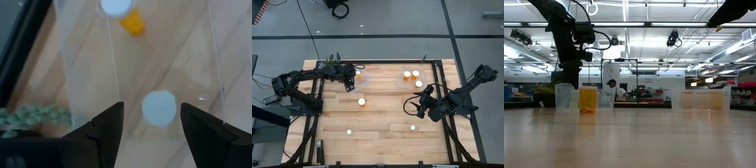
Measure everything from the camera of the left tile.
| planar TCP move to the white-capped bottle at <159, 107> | 3 millimetres right, 1 millimetre up. |
